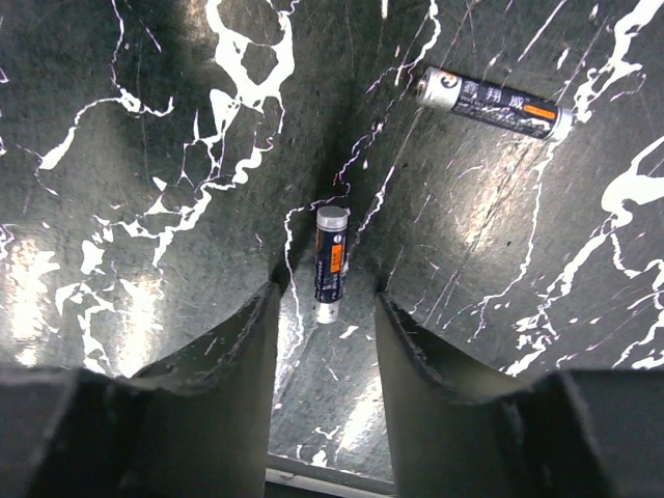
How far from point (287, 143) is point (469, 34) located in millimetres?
59

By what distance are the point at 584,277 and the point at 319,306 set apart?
9.7cm

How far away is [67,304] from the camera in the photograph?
0.16 m

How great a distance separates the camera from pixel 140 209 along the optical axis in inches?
5.35

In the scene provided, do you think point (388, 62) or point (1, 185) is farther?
point (1, 185)

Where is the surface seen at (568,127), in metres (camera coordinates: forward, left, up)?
(0.111, -0.064, 0.035)

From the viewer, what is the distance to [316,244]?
134 millimetres

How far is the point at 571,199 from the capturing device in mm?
132

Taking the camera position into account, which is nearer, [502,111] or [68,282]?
[502,111]

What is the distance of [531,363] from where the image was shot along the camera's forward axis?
0.17 meters

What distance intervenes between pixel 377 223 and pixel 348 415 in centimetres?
9.9

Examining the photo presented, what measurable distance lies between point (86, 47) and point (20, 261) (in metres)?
0.09

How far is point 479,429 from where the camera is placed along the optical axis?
0.160ft

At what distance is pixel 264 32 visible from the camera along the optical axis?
0.11 meters

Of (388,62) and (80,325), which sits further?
(80,325)

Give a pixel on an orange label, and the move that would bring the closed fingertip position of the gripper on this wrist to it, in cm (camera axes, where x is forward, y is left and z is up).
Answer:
(334, 265), offset (-1.4, -0.1, 1.6)

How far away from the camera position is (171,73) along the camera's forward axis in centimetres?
11.4

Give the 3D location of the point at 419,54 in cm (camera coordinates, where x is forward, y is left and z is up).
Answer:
(11.1, -2.3, 5.5)
